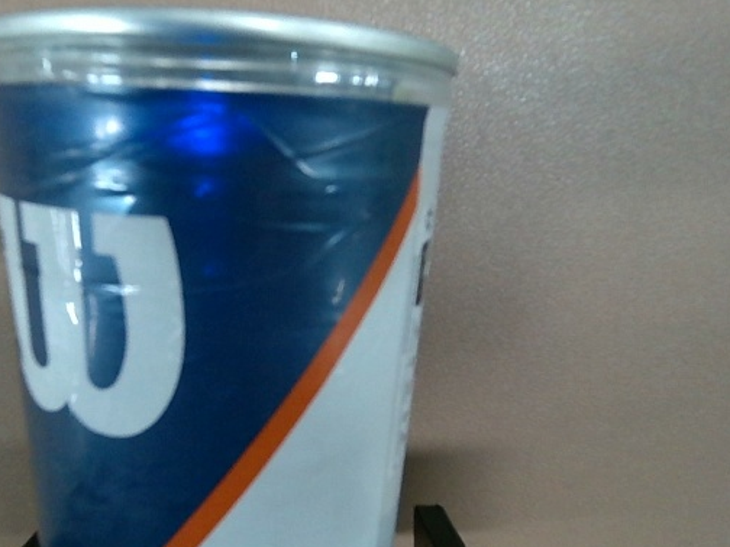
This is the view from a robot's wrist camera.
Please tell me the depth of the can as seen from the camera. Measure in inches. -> That's 2.9in.
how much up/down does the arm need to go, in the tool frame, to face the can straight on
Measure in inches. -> 3.5in up.
